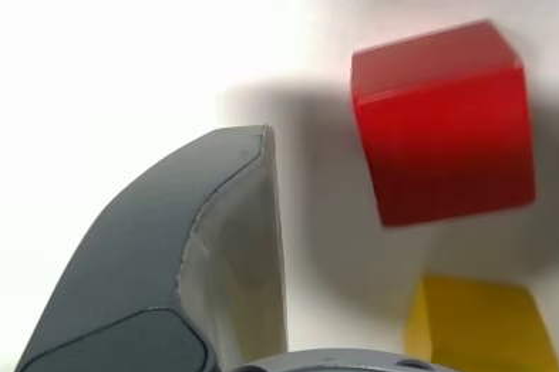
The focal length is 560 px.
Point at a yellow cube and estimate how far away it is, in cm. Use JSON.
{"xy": [481, 330], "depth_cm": 18.4}
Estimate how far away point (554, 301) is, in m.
0.205
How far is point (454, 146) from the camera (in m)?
0.140
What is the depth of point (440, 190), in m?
0.146
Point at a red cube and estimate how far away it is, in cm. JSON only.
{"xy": [440, 97], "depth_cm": 13.5}
